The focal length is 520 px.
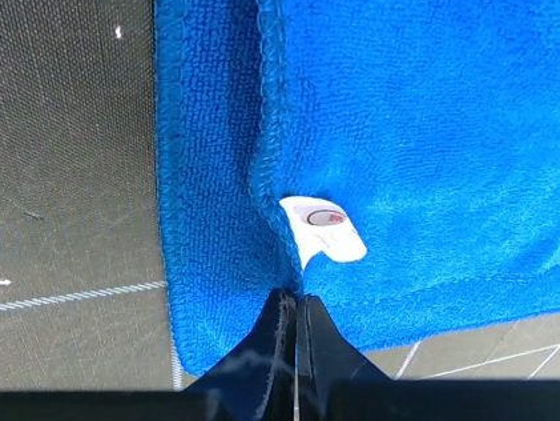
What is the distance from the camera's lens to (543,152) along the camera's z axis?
140 millimetres

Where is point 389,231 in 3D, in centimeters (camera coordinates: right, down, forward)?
(3.1, 0.6, 14.8)

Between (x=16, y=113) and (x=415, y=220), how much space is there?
0.102 metres

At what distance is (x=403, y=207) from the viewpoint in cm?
14.2

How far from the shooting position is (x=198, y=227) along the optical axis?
0.133 meters

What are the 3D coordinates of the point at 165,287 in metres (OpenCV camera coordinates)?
(-0.033, 0.022, 0.151)

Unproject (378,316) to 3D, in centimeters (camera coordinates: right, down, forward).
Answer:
(3.6, 3.9, 18.9)

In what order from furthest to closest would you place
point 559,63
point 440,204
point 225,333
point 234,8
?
point 225,333, point 440,204, point 559,63, point 234,8

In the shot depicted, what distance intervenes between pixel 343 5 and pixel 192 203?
5.7 cm

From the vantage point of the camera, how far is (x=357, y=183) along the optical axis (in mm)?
131

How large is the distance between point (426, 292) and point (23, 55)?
0.475ft

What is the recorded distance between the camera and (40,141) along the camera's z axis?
10.8 centimetres

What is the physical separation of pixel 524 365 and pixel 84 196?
0.268m

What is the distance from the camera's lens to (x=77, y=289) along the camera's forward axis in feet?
0.463

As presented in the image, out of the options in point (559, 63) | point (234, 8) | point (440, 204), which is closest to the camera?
point (234, 8)

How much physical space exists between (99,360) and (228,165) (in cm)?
8.7

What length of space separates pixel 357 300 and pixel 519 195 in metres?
0.061

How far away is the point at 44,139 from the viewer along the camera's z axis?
107 mm

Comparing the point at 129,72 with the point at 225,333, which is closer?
the point at 129,72

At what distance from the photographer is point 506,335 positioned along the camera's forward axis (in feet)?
0.813

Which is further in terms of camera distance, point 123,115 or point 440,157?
point 440,157

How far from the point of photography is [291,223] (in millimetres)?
134

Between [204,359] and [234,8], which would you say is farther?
[204,359]
